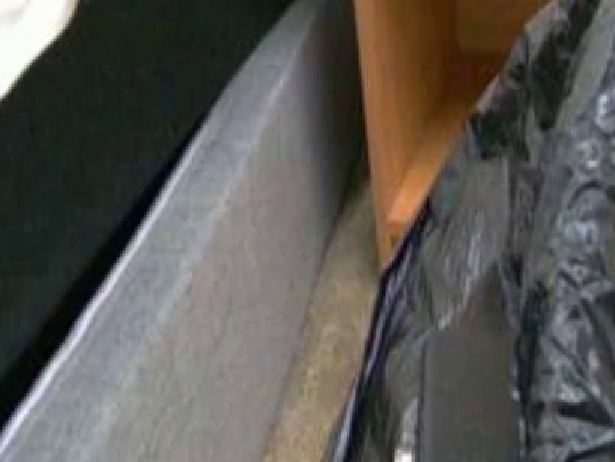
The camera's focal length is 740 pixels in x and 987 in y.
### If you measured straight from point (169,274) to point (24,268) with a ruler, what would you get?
About 9.3 centimeters.

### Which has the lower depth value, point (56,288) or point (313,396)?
Closer: point (56,288)

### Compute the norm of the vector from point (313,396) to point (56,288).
That's roughly 26.8 centimeters.

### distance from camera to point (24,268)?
Close to 43.5 centimeters.

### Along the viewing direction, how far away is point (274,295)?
Depth: 64.8 centimeters.

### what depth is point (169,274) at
Depth: 50.3 centimeters.

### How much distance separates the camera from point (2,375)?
42.3 centimeters from the camera.

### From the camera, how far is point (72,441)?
About 41.6 centimeters.

